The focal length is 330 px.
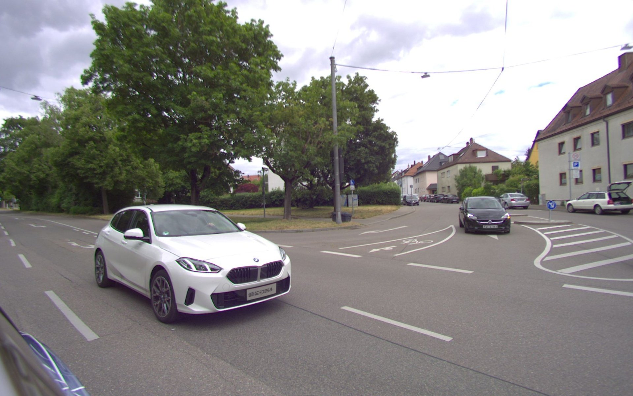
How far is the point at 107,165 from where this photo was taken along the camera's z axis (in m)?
32.5

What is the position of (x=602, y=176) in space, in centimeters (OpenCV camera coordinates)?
(2202, -154, 2487)

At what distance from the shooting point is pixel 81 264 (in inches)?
334

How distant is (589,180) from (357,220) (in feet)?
64.0

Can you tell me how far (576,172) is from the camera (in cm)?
2439

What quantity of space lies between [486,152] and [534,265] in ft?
185

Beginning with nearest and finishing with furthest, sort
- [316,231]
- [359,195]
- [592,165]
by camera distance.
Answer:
[316,231], [592,165], [359,195]

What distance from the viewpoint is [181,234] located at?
6.16 meters

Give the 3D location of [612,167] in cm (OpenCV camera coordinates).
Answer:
(2193, -211, 2395)

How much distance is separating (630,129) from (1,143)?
266 ft

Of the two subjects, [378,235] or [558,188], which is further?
[558,188]

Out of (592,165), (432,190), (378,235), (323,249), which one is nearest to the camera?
(323,249)

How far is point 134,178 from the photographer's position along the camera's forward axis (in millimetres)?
35615

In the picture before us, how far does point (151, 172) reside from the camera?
36.7 metres

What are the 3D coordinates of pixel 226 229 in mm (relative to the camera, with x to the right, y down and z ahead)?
(-1500, 555, 5829)

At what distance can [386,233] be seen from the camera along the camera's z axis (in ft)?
50.0

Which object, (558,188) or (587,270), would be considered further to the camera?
(558,188)

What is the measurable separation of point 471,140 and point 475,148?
2.02 m

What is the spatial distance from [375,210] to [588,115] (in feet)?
62.2

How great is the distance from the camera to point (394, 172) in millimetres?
30020

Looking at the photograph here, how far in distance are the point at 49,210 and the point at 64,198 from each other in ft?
22.9

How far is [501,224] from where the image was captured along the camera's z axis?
42.6 ft

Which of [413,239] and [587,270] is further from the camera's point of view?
[413,239]
